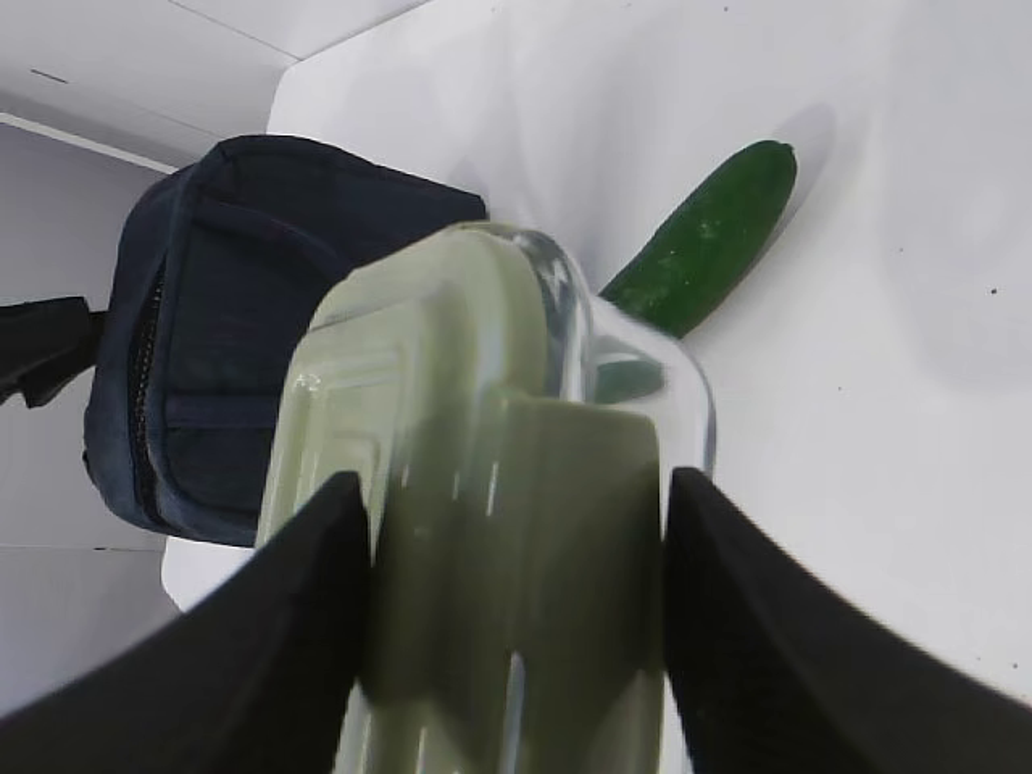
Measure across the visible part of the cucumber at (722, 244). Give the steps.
Physical size: about 4.2 cm
Endpoints: (679, 205), (749, 268)
Size in pixels = sqrt((749 - 679)^2 + (268 - 205)^2) = 94 px
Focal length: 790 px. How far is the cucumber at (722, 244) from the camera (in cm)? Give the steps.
Distance from the camera = focal length * physical size / size in pixels = 790 * 4.2 / 94 = 35.3 cm
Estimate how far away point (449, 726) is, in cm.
10.3
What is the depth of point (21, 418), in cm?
129.9
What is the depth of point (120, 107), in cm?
117.8
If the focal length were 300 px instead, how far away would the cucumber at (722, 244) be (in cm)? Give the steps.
Distance from the camera = focal length * physical size / size in pixels = 300 * 4.2 / 94 = 13.4 cm
